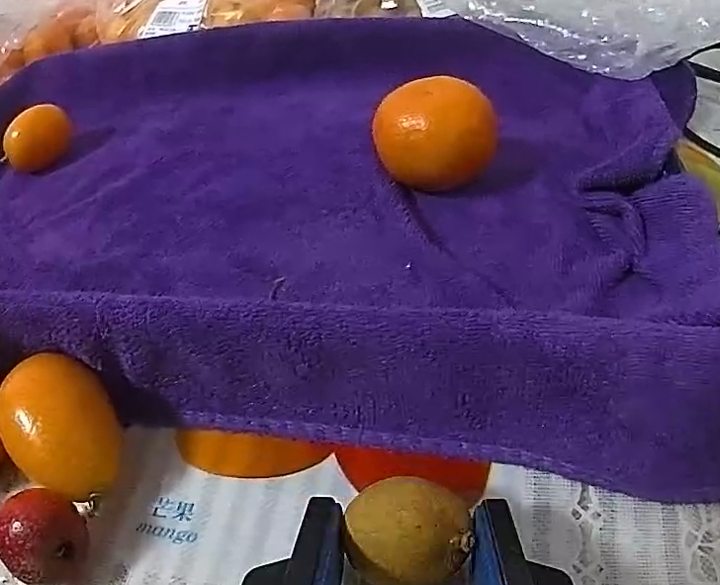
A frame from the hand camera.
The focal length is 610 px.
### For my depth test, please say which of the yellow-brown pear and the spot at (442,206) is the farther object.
the spot at (442,206)

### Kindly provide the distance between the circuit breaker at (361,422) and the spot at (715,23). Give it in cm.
I can't tell, because I don't see any circuit breaker.

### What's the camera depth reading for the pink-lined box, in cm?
I can't see the pink-lined box here.

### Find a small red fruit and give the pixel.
(39,535)

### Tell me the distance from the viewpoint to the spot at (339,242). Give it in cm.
about 19.7 cm

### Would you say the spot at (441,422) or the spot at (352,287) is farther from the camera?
the spot at (352,287)

